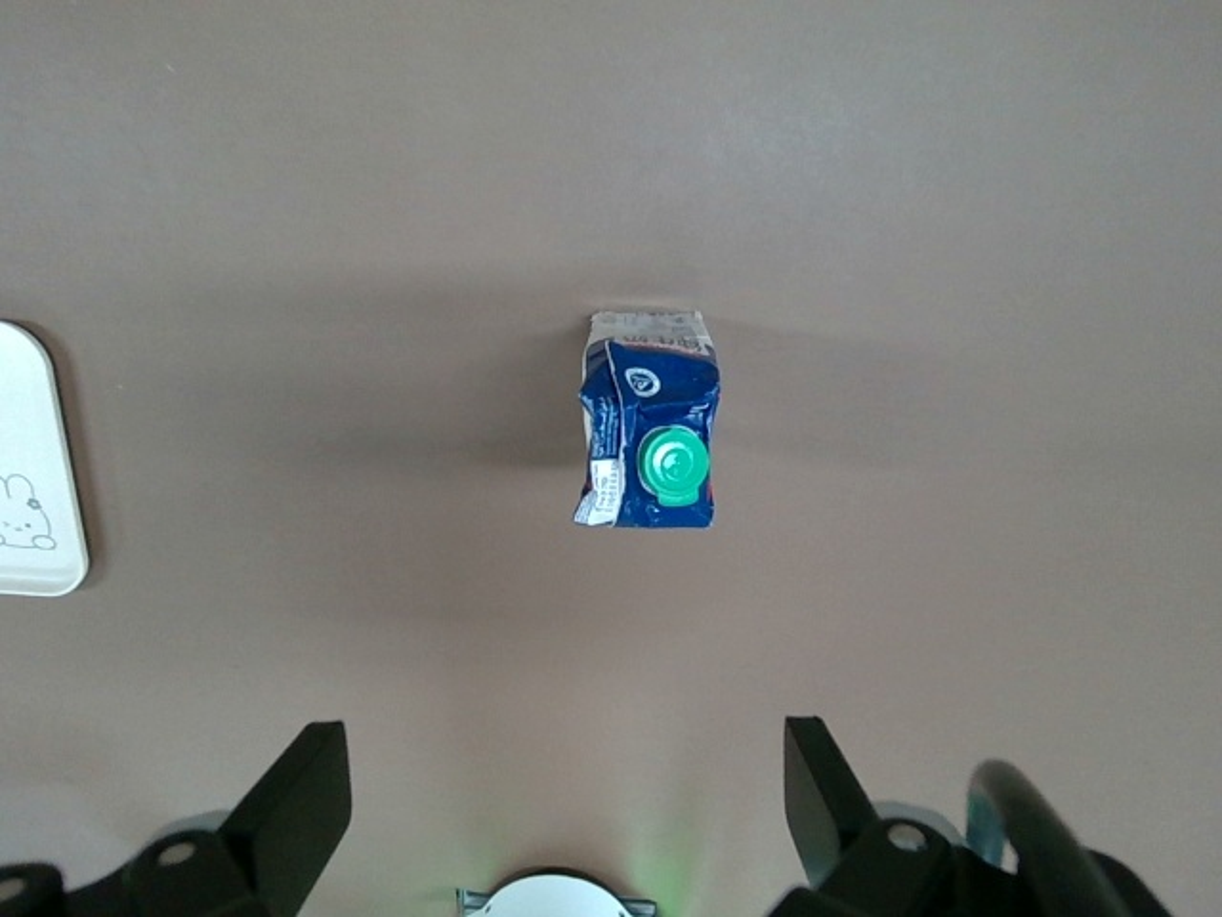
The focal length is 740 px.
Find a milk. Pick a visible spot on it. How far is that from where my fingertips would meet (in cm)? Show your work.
Where the fingertips would meet: at (566, 730), depth ≈ 16.4 cm
Milk: at (650, 423), depth ≈ 33.7 cm
Forward = object depth - fingertip depth = 33.7 - 16.4 = 17.3 cm
Right of the fingertips ≈ 2.7 cm
Down from the fingertips ≈ -7.7 cm
Distance = √(forward² + right² + down²) = √(17.3² + 2.7² + (-7.7)²) = 19.1 cm
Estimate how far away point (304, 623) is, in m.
0.60
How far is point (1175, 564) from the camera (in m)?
0.55
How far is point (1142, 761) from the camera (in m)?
0.61
